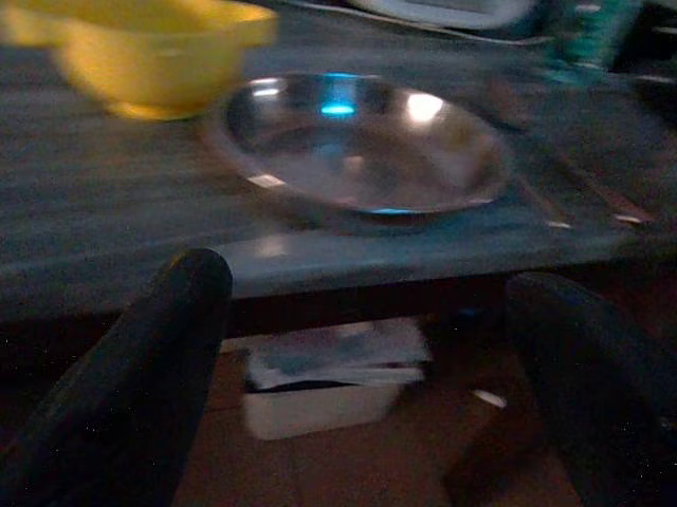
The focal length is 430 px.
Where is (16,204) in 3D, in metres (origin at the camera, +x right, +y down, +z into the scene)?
(-0.136, -0.020, 0.178)

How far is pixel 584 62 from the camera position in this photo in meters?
0.444

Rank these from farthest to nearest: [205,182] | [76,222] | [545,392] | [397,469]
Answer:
[397,469] > [205,182] > [76,222] > [545,392]

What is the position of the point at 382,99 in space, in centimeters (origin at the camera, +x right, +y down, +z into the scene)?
(2.6, -9.7, 27.2)

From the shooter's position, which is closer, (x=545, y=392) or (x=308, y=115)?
(x=545, y=392)

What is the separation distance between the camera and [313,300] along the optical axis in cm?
18.4

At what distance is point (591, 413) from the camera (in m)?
0.069

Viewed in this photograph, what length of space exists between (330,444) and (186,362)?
0.826 metres

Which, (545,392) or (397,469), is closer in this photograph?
(545,392)

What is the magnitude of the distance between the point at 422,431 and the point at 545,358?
86.3 centimetres

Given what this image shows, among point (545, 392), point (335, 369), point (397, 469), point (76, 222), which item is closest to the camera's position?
point (545, 392)

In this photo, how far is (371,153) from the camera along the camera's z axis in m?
0.256

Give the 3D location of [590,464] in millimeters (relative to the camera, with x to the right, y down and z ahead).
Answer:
(40, 34, 68)

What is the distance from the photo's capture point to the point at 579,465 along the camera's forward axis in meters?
0.071

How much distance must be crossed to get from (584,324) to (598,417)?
0.015 metres

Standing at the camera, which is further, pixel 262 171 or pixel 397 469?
pixel 397 469

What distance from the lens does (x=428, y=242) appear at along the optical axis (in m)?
0.203

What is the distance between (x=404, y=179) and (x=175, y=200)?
0.406 ft

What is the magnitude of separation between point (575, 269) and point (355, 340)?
1.622 ft

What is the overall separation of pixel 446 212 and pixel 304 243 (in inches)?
2.45

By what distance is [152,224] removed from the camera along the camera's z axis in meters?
0.181

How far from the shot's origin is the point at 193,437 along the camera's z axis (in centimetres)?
8.0

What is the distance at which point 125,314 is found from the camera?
71 millimetres
